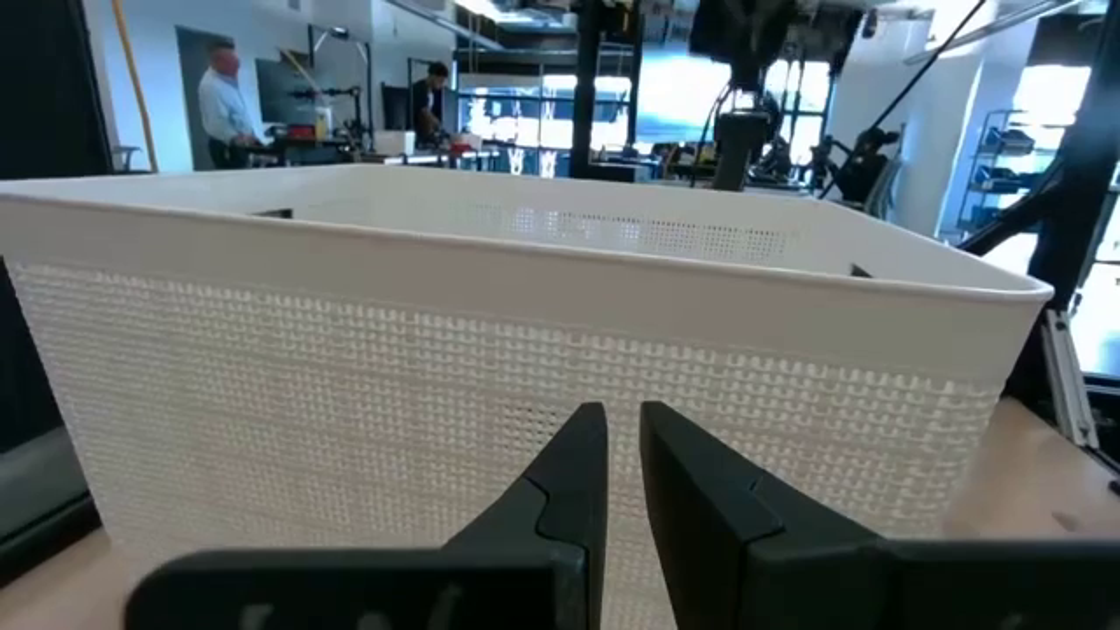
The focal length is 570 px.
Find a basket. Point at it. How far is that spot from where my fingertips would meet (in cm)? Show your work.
Where the fingertips would meet: pixel (617, 419), depth ≈ 11.0 cm
Basket: pixel (321, 368), depth ≈ 19.4 cm
Forward = object depth − fingertip depth = 19.4 − 11.0 = 8.4 cm
Right of the fingertips ≈ -9.4 cm
Down from the fingertips ≈ -0.3 cm
Straight-line distance = √(forward² + right² + down²) = √(8.4² + (-9.4)² + (-0.3)²) = 12.6 cm
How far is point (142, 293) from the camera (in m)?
0.19
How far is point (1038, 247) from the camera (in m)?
0.59
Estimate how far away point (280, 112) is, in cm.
376.5
